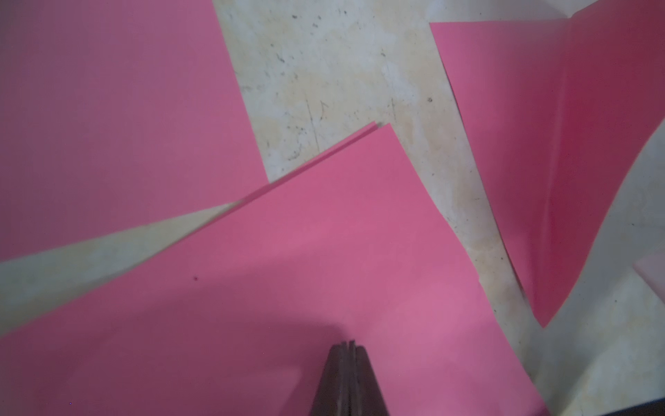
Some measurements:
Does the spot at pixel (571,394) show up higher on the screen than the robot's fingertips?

No.

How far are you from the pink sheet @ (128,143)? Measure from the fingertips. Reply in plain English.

Distance from the fingertips to the pink sheet @ (128,143): 10 centimetres.

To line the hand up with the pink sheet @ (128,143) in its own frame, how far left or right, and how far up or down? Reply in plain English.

To line the gripper up with the pink sheet @ (128,143) in its own frame, it should move 7 centimetres left and 7 centimetres up.

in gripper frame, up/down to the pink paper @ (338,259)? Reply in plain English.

In the eye-in-hand camera, the up/down gap between the gripper's aim and the pink paper @ (338,259) is 3 centimetres up.

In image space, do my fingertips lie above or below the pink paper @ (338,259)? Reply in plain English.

In the shot, the fingertips are below the pink paper @ (338,259).

